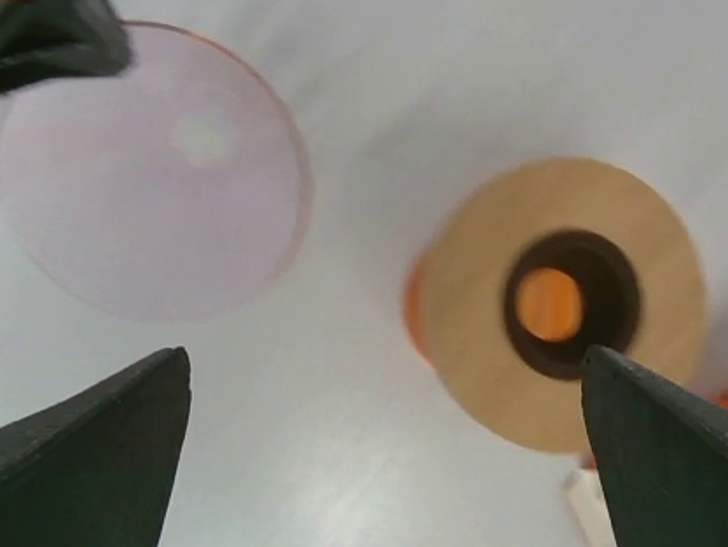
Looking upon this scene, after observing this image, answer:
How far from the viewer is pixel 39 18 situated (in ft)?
0.638

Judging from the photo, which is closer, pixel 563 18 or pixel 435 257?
pixel 435 257

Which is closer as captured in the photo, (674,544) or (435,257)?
(674,544)

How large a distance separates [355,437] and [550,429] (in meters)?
0.154

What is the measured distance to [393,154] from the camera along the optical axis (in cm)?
40.5

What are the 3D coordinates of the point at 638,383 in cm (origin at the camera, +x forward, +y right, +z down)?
(11.5, 4.7, 1.9)

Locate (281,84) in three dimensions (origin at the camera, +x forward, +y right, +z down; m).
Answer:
(0.399, -0.047, -0.109)

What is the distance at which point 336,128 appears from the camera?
1.318ft

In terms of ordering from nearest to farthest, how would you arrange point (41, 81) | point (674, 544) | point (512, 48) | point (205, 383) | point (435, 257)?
point (674, 544)
point (41, 81)
point (435, 257)
point (205, 383)
point (512, 48)

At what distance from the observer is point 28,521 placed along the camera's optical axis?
0.275ft

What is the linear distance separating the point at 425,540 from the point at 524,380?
0.176 meters

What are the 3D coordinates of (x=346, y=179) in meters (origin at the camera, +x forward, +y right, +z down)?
(0.401, -0.010, -0.055)

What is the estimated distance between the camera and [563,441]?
0.267 m

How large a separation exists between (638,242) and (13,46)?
0.759ft

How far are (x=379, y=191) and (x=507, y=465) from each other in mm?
181

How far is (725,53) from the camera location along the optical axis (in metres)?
0.437

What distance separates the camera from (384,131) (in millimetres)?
405

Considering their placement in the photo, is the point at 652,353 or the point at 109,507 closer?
the point at 109,507

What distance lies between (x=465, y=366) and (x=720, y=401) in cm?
24.0

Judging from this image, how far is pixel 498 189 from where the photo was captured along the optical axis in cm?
26.8

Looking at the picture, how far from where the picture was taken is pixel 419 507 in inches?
15.65

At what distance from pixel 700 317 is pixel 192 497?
0.915ft

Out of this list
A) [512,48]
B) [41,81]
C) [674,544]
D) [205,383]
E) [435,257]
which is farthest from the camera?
[512,48]
